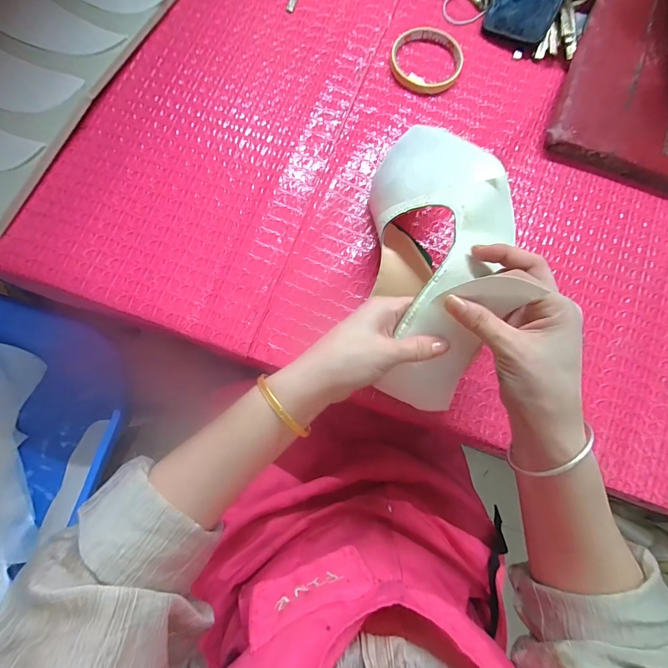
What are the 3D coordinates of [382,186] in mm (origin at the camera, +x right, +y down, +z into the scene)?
(47, -145, 327)

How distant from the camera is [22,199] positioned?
1.155ft

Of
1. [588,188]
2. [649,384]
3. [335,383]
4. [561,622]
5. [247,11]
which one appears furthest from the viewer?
[247,11]

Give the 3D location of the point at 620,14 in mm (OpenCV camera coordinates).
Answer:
(344, -383, 399)

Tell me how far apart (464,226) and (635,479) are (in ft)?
0.955

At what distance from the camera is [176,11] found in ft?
1.351

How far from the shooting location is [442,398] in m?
0.278

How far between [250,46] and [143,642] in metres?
0.566

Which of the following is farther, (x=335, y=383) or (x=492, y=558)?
(x=492, y=558)

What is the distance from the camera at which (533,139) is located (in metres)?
0.385

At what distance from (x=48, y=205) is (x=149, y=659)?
41.4 cm

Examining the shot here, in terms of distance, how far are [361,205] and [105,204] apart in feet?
0.906

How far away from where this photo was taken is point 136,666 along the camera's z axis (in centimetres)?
17.3

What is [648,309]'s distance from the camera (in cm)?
34.6

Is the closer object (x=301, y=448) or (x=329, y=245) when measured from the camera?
(x=329, y=245)

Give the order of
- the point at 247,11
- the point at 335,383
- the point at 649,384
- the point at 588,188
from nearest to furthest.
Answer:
the point at 335,383
the point at 649,384
the point at 588,188
the point at 247,11

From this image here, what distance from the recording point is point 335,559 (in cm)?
30.2

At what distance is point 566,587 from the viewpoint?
244 mm

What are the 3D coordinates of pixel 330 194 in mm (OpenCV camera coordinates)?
(-4, -153, 364)

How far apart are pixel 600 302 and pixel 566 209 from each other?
4.34 inches

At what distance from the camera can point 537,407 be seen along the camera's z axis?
0.675ft

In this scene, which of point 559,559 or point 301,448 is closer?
point 559,559

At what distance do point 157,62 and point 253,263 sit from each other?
28.4 cm
